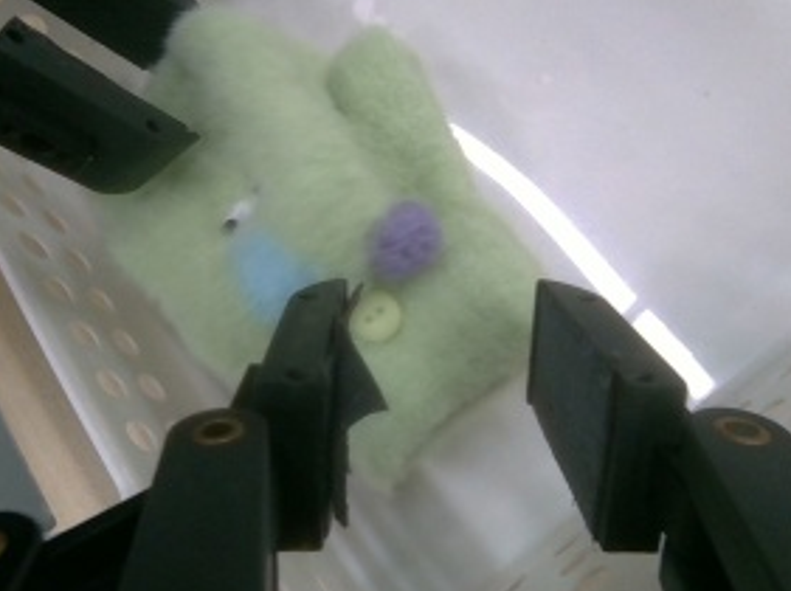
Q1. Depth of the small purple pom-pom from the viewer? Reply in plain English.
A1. The camera is separated from the small purple pom-pom by 5 inches.

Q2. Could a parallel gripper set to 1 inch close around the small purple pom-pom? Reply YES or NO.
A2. YES

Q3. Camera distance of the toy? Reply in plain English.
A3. The toy appears at a camera distance of 5 inches.

